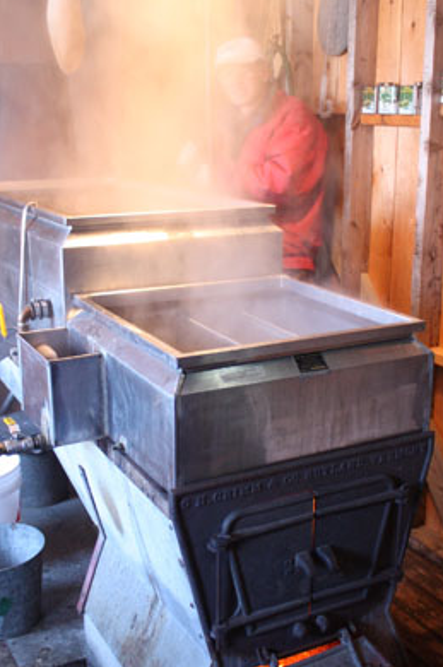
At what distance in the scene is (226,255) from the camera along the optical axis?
249cm

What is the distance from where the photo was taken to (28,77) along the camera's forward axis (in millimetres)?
3866

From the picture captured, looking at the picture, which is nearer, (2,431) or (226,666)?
(226,666)

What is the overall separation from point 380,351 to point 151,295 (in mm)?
693

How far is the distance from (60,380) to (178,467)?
375 millimetres

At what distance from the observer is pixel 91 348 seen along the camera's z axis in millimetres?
2044

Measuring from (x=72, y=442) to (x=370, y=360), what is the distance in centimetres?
73

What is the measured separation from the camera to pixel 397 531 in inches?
82.2

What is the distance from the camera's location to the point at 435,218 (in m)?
3.17

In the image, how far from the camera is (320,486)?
75.7 inches

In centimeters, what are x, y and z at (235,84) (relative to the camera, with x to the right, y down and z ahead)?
(6, -109, 359)

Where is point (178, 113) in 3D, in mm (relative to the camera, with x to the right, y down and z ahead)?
(-221, -1133, 4209)

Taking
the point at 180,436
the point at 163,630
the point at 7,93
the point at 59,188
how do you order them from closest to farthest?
1. the point at 180,436
2. the point at 163,630
3. the point at 59,188
4. the point at 7,93

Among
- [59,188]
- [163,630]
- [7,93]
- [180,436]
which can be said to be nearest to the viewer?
[180,436]

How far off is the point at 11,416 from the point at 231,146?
1686 millimetres

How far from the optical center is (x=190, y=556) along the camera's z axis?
1803 mm

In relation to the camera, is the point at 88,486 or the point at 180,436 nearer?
the point at 180,436

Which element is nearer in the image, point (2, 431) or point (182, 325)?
point (182, 325)

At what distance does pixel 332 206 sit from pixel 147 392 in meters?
2.32

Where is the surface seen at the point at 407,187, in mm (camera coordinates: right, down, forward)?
(777, -609, 3412)

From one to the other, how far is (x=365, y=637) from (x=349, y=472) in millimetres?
530

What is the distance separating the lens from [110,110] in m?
4.03

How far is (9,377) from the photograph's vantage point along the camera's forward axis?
9.68ft
